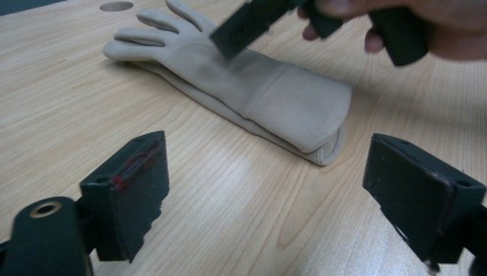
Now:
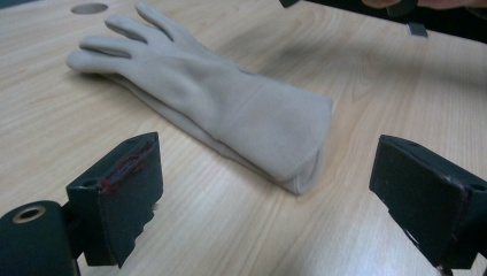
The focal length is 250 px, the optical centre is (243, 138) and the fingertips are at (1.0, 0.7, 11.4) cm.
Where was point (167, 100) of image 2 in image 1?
[198, 84]
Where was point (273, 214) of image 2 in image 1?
[300, 182]
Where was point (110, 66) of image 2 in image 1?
[146, 53]
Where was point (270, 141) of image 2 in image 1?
[295, 117]
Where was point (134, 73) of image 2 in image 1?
[169, 59]
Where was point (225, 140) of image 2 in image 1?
[253, 118]
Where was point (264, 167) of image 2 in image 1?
[290, 140]
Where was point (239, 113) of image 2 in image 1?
[266, 93]
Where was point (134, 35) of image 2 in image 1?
[166, 26]
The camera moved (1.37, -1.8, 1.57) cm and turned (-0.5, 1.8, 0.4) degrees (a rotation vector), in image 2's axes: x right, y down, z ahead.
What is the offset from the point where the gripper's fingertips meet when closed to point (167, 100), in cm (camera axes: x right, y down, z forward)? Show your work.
Same point in image 1: (198, 84)
Lens distortion: small
Without the rotation = (198, 84) rotated by (0.5, -1.8, -0.4) degrees = (189, 82)
Disparity in x = 189 - 167 = 22 px
Pixels from centre = 189 - 243 = -54 px
Depth = (focal length * move right - pixels from centre * move ahead) / disparity = (250 * 1.37 - (-54) * 1.57) / 22 = (342.5 - (-84.78)) / 22 = 427.28 / 22 = 19.4 cm
Right of the camera = (x - centre x) * depth / focal length = (167 - 243) * 19.4 / 250 = -5.9 cm
Down from the camera = (y - centre y) * depth / focal length = (100 - 138) * 19.4 / 250 = -2.9 cm
From the fingertips = (right, down, depth) - fingertips = (-5.9, -2.9, 19.4) - (1.0, 0.7, 11.4) = (-6.9, -3.6, 8.0) cm
Between the fingers? no
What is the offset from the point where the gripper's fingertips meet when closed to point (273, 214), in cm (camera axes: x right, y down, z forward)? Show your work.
Same point in image 1: (300, 182)
Lens distortion: small
Without the rotation = (300, 182) rotated by (0.5, -1.8, -0.4) degrees = (292, 179)
Disparity in y = 179 - 214 = -35 px
Pixels from centre = 179 - 138 = 41 px
Depth = (focal length * move down - pixels from centre * move ahead) / disparity = (250 * (-1.8) - 41 * 1.57) / (-35) = (-450 - 64.37) / (-35) = -514.37 / (-35) = 14.7 cm
Right of the camera = (x - centre x) * depth / focal length = (273 - 243) * 14.7 / 250 = 1.8 cm
Down from the camera = (y - centre y) * depth / focal length = (214 - 138) * 14.7 / 250 = 4.5 cm
From the fingertips = (right, down, depth) - fingertips = (1.8, 4.5, 14.7) - (1.0, 0.7, 11.4) = (0.8, 3.8, 3.3) cm
Between the fingers? no
